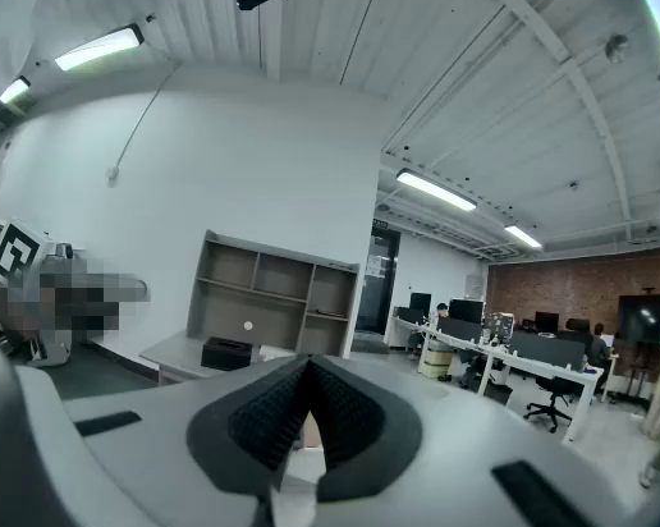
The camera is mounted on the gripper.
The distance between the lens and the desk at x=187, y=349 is 72 centimetres.
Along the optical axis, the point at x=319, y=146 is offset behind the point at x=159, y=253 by 32 centimetres.
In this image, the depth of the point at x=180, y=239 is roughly 97 centimetres.
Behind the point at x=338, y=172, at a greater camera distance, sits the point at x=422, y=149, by 78 centimetres.
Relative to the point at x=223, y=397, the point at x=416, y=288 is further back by 450 centimetres.
